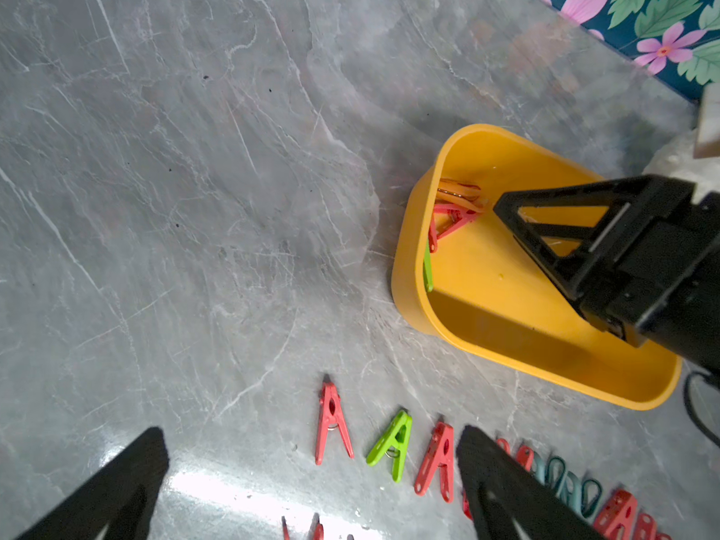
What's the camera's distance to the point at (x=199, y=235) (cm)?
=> The point at (x=199, y=235) lies at roughly 22.6 cm from the camera.
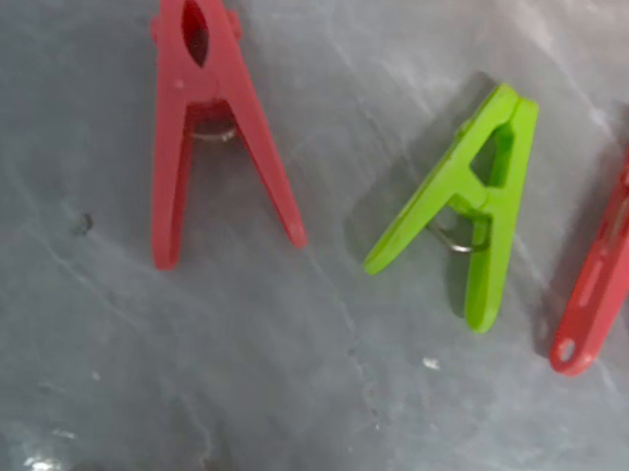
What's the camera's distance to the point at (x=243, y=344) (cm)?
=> The point at (x=243, y=344) lies at roughly 10.7 cm from the camera.
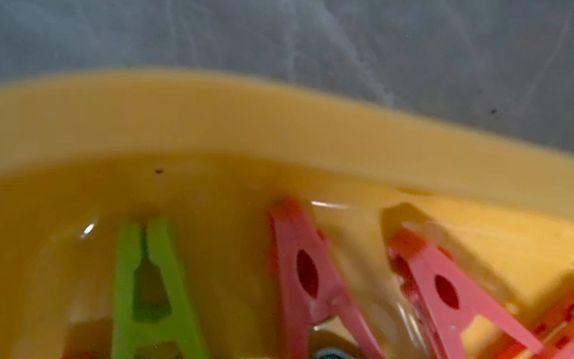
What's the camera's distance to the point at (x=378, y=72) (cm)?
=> The point at (x=378, y=72) lies at roughly 10.1 cm from the camera.
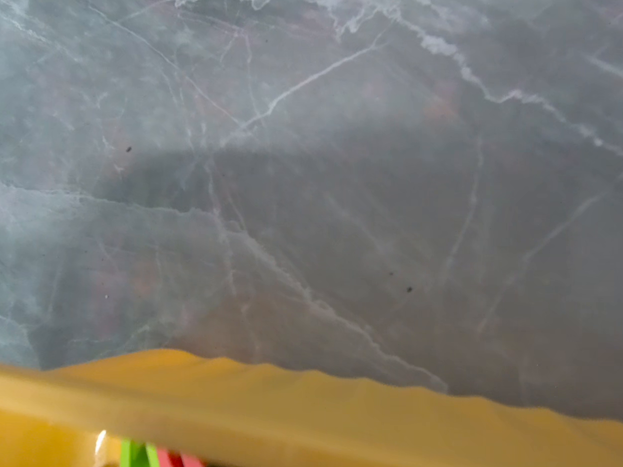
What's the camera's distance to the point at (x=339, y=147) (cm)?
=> The point at (x=339, y=147) lies at roughly 11.4 cm from the camera.
